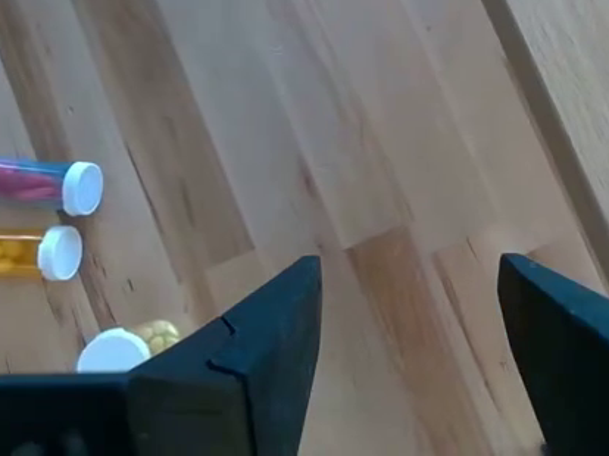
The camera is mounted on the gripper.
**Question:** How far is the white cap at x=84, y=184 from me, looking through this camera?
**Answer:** 23.5 centimetres

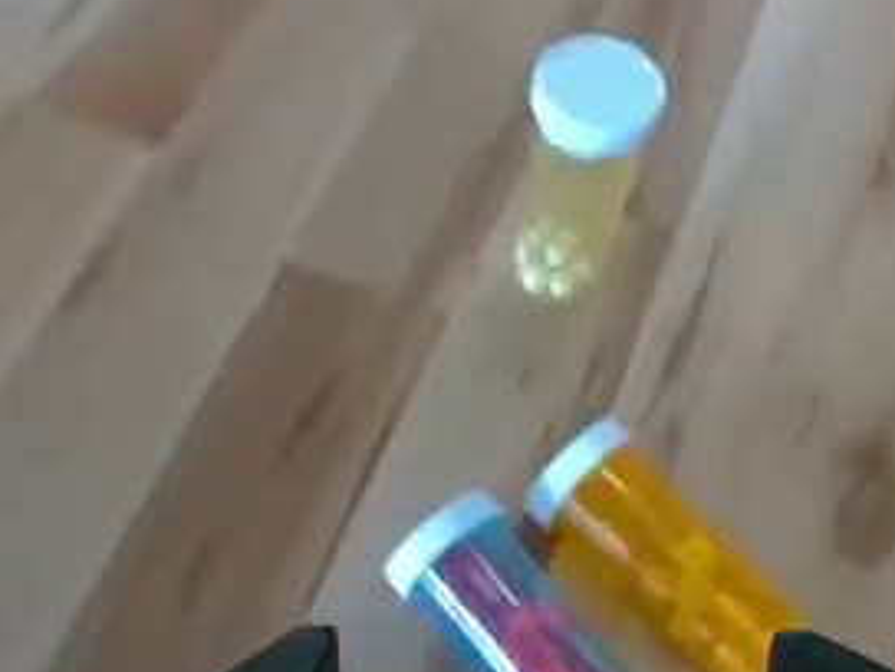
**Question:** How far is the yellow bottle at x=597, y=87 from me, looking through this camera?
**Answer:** 21.5 centimetres

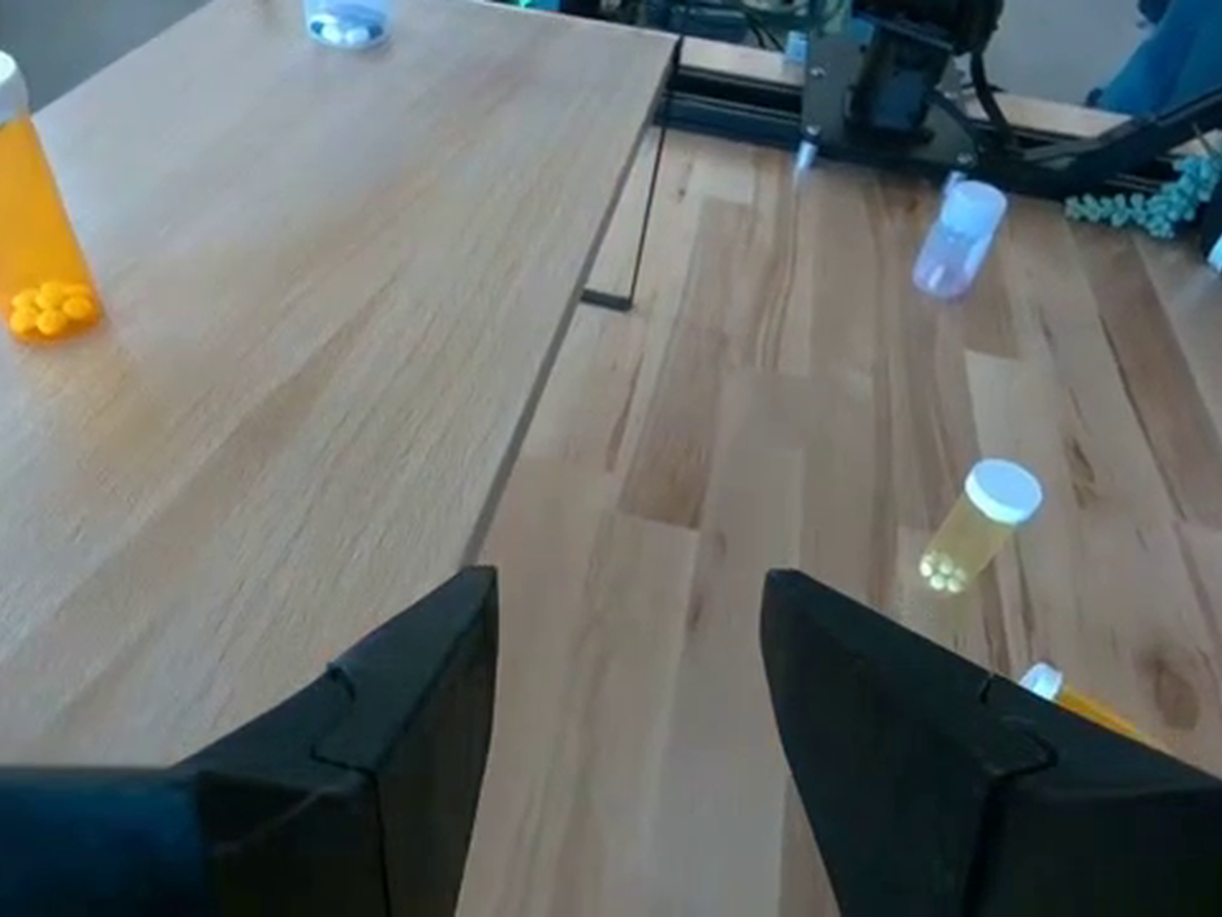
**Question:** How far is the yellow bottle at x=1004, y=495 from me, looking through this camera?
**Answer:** 31.4 centimetres

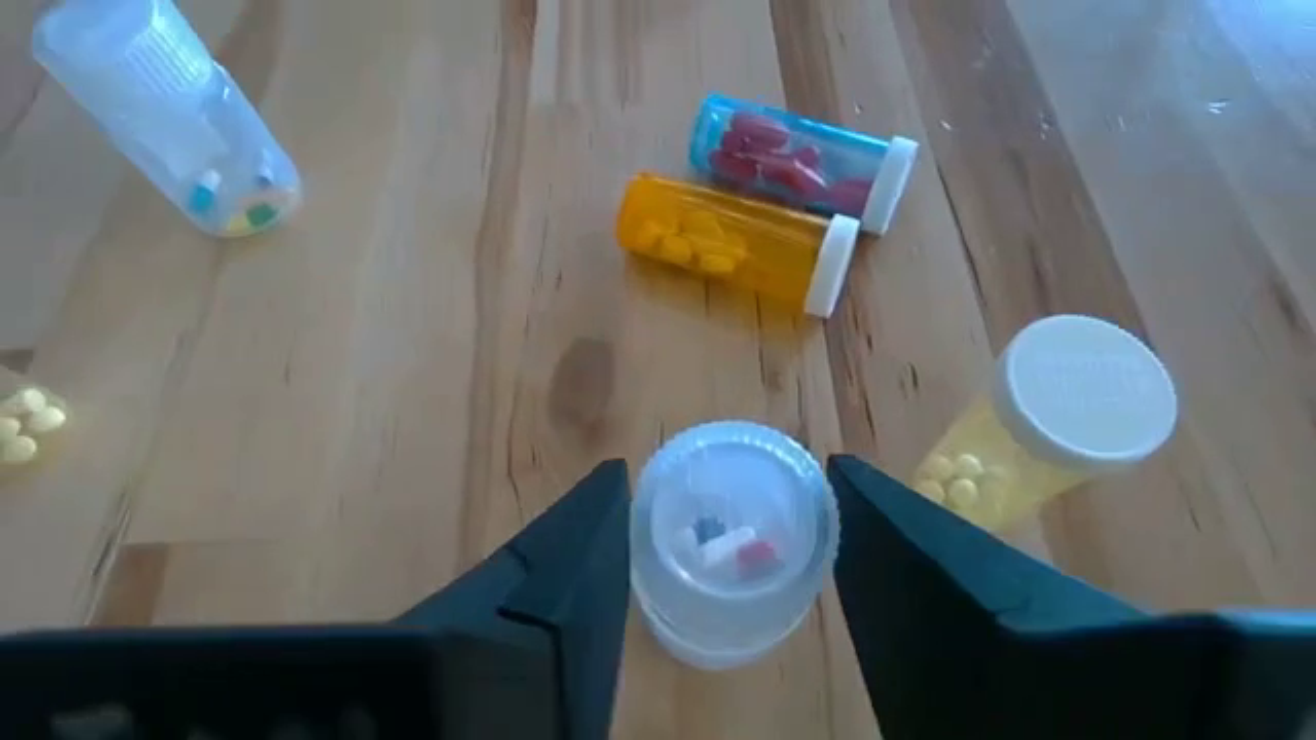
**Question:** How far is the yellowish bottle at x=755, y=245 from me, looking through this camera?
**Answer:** 17.5 centimetres

